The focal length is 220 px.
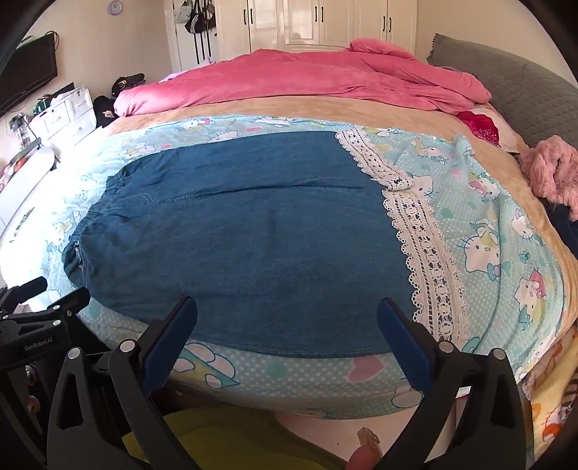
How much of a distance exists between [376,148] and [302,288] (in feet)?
1.10

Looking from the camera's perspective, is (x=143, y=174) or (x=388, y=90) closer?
(x=143, y=174)

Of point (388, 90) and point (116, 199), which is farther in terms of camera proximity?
point (388, 90)

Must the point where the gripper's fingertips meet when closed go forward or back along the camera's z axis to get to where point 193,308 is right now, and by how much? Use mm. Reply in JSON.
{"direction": "back", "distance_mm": 30}

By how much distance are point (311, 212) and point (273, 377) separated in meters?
0.18

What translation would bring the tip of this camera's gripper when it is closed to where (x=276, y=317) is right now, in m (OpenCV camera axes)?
(-0.010, 0.030, 0.050)

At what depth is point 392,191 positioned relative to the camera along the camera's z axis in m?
0.29

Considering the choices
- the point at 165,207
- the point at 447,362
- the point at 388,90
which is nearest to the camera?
the point at 447,362

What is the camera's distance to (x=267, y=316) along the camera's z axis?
0.592ft

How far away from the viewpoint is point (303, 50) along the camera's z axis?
1828mm

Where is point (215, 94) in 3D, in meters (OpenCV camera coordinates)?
(-0.261, -0.523, 0.657)

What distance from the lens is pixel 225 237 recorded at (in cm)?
23.3

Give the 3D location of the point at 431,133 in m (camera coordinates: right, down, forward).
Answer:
(0.415, -0.298, 0.485)

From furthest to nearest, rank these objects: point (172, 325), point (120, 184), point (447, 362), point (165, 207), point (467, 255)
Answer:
point (120, 184), point (165, 207), point (467, 255), point (172, 325), point (447, 362)

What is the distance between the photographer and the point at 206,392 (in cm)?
17.5

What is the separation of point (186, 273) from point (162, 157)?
0.28 metres

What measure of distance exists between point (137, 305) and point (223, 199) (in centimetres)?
16.7

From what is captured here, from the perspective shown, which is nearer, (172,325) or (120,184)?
(172,325)

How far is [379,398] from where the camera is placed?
0.537ft

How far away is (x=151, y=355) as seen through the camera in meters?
0.06

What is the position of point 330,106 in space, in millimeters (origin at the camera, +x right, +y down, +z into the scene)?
(135, -405, 586)

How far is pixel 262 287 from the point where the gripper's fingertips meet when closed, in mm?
70

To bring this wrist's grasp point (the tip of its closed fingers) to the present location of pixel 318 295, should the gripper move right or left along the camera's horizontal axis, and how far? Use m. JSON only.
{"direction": "right", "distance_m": 0.026}

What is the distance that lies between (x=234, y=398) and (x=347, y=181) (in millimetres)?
298

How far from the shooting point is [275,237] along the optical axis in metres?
0.23

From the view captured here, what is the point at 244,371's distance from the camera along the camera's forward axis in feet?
0.54

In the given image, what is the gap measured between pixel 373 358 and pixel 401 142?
16.94 inches
